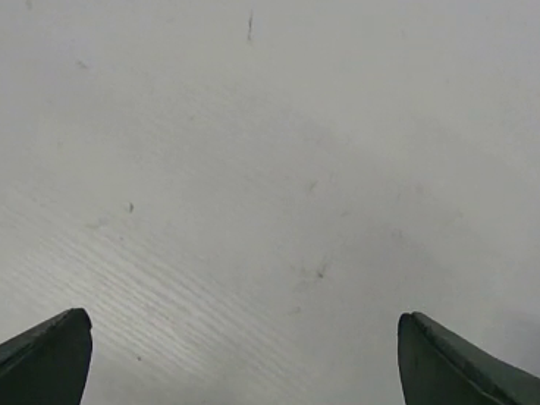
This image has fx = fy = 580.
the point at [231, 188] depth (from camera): 28.9 centimeters
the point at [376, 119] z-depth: 32.0 centimeters
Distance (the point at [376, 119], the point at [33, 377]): 24.9 centimeters
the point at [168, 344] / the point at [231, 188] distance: 8.2 centimeters
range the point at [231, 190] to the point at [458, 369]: 19.6 centimeters
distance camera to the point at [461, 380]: 10.1 centimeters
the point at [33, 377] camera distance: 10.7 centimeters
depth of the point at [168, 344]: 26.0 centimeters
